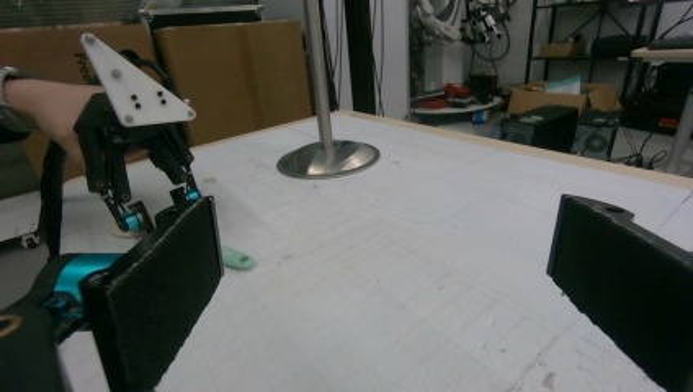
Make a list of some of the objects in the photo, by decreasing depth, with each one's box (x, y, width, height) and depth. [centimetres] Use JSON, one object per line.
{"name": "cardboard box", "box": [539, 41, 48, 16], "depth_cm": 286.4}
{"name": "cardboard box", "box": [508, 82, 113, 32], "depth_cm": 240.9}
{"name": "cardboard box", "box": [155, 21, 157, 124], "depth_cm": 154.0}
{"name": "round metal pole stand", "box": [665, 88, 28, 85], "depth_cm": 151.8}
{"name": "cardboard box", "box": [0, 24, 155, 151], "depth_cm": 123.8}
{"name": "round metal pole stand", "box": [276, 0, 103, 178], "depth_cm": 48.9}

